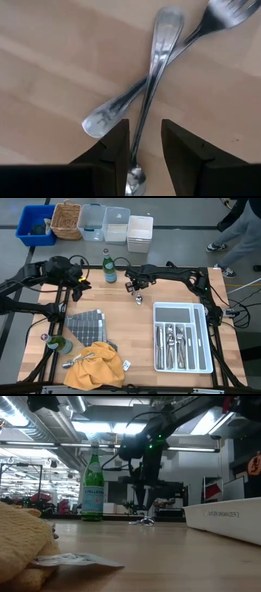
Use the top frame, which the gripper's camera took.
camera depth of pixel <105, 121>: 0.157m
range to the spoon at <160, 49>: 0.147m
Distance (the fork at <217, 19>, pixel <35, 155>): 0.196m
the fork at <217, 19> or pixel <73, 158> in front: the fork at <217, 19>
measured depth of pixel <35, 155>: 0.166m
pixel <93, 81> range from camera: 0.155m
pixel <65, 137> depth value: 0.162m
